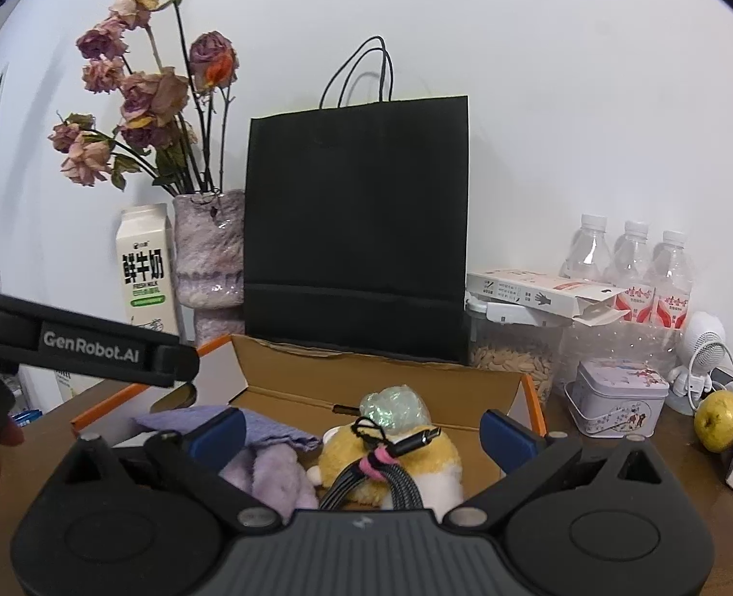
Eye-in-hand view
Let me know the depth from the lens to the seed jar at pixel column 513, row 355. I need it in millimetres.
Approximately 350 millimetres.
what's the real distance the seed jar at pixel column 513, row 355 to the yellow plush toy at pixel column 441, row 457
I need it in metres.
0.179 metres
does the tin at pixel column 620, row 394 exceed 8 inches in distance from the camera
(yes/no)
yes
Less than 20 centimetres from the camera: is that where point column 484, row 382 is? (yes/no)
no
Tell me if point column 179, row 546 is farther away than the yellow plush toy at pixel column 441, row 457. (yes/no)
no
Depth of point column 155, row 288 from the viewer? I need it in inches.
Its depth is about 16.2 inches.
